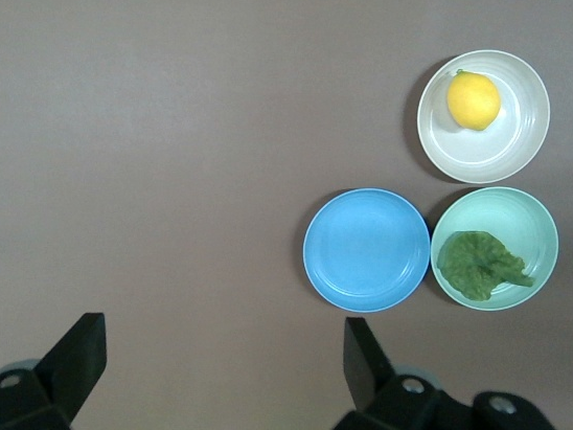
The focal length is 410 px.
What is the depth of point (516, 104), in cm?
61.4
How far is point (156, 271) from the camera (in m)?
0.664
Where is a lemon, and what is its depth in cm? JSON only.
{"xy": [474, 99], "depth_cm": 56.1}
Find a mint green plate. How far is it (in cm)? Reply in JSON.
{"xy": [506, 212], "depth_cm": 63.6}
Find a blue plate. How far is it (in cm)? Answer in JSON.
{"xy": [367, 239], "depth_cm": 64.6}
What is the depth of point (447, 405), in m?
0.103
